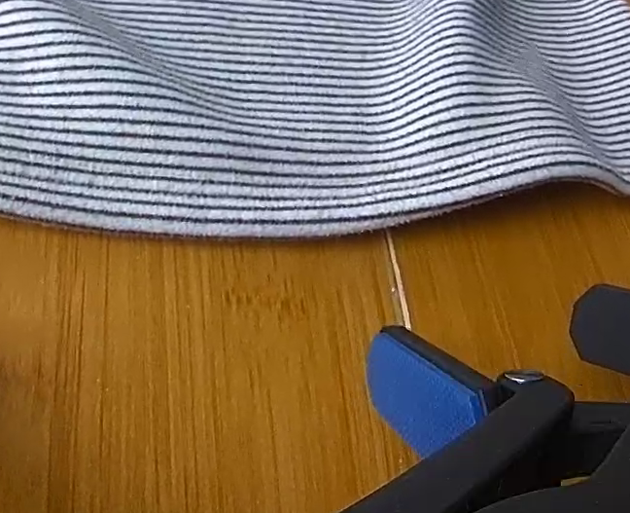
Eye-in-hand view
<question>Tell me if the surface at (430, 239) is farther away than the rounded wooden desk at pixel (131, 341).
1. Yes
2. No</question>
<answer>1.</answer>
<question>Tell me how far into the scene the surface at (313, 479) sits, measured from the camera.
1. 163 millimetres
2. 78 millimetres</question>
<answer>1.</answer>
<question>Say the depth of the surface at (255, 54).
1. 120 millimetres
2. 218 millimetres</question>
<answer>2.</answer>
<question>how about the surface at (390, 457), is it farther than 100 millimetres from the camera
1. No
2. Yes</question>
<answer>2.</answer>
